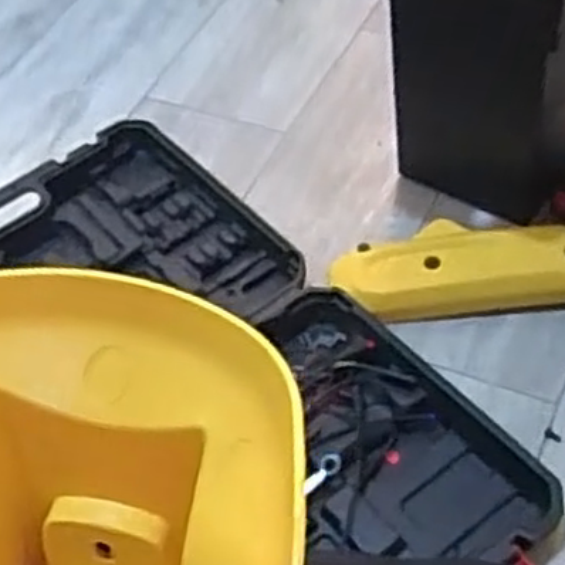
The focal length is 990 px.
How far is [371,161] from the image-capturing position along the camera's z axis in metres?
1.16

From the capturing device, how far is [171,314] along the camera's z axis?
266 millimetres

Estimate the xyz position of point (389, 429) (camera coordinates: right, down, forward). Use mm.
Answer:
(98, 134, 896)

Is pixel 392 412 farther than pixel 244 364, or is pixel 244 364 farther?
pixel 392 412

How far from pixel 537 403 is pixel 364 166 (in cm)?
37.2

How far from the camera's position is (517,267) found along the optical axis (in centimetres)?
96.5

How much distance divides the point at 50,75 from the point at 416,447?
71.7 cm

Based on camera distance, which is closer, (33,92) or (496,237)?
(496,237)

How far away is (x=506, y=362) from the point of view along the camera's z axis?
948 mm

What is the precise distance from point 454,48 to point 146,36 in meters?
0.53

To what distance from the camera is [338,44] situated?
125.9cm

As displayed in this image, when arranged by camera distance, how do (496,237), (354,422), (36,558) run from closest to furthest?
(36,558) < (354,422) < (496,237)

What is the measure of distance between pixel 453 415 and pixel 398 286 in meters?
0.15

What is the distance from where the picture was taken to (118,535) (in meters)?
0.29

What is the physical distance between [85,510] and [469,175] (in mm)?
859

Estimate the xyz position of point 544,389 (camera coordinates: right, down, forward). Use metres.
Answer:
(0.246, 0.101, 0.921)

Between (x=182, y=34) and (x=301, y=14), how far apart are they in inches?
6.16

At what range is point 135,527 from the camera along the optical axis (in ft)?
0.95

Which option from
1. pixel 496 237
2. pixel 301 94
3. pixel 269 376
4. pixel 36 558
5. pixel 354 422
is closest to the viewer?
pixel 269 376

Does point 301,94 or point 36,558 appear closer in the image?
point 36,558

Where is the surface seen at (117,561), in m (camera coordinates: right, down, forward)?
(-0.050, 0.084, 0.295)

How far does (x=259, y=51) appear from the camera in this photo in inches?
49.79

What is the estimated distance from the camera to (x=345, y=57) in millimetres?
1278
